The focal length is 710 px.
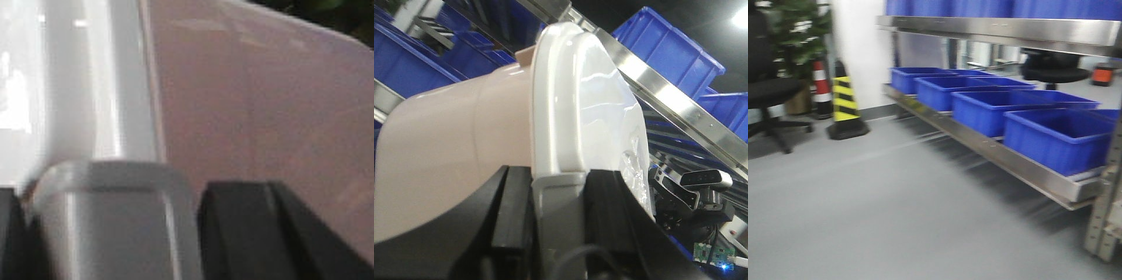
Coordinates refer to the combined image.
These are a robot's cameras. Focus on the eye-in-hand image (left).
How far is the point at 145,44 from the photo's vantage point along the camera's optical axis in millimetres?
159

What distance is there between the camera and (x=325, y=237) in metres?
0.100

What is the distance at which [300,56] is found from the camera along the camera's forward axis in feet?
0.846

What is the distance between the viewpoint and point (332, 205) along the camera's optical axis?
9.74 inches

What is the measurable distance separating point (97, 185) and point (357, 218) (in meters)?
0.174

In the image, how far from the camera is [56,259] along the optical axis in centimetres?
10.3

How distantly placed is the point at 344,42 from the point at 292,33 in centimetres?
4.6

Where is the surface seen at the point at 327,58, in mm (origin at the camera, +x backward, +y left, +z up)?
(-274, -52, 31)

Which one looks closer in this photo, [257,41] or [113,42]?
[113,42]

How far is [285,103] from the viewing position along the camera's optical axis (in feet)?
0.776

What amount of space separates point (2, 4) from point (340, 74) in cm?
15.0

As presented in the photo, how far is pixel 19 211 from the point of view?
103 millimetres

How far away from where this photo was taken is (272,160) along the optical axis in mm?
222

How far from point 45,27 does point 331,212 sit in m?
0.132

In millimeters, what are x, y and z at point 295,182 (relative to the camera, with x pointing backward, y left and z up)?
(-232, -33, -13)

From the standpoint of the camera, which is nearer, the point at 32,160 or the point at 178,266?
the point at 178,266

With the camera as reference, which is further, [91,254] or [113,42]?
[113,42]
